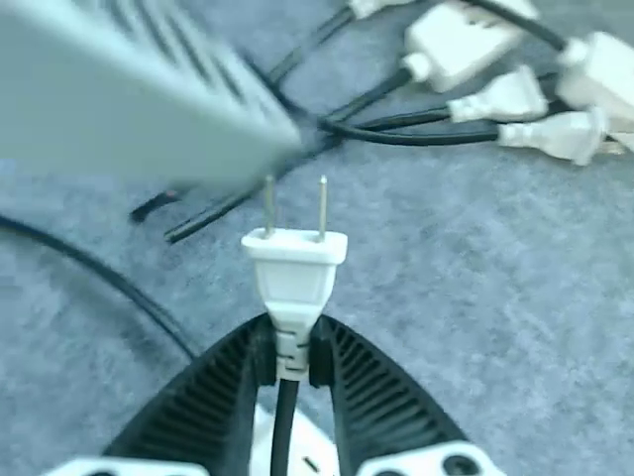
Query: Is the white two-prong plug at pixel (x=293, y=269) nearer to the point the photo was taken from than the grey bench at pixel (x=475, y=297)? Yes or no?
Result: Yes
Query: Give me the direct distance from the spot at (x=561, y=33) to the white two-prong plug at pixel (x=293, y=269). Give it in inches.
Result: 7.6 inches
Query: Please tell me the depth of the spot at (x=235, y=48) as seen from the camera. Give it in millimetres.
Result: 197 millimetres
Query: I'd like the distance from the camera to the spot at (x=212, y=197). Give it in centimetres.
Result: 18.1 centimetres
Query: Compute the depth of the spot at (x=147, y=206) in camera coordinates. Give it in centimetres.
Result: 17.4 centimetres
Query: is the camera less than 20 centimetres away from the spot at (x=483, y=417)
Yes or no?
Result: Yes
